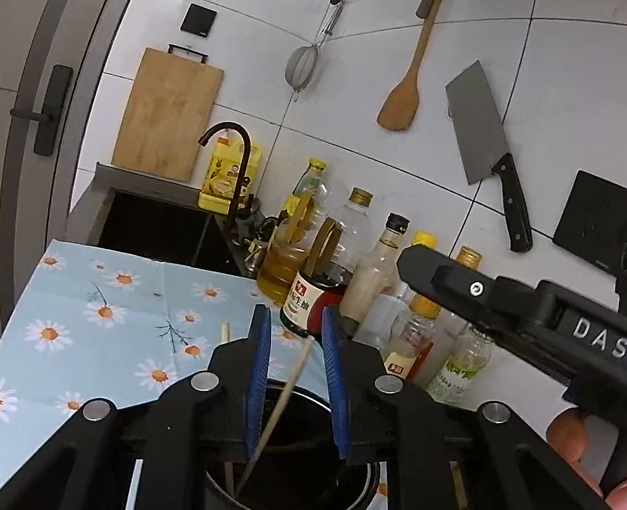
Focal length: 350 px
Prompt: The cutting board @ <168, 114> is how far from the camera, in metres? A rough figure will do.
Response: 0.92 metres from the camera.

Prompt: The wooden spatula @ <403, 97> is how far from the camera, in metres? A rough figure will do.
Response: 0.59 metres from the camera.

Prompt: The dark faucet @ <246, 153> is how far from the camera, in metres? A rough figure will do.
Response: 0.93 metres from the camera.

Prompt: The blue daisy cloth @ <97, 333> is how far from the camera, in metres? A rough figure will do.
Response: 0.38 metres from the camera.

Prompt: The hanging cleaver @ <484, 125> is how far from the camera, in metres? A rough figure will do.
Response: 0.43 metres from the camera.

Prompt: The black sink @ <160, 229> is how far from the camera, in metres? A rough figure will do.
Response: 0.98 metres from the camera.

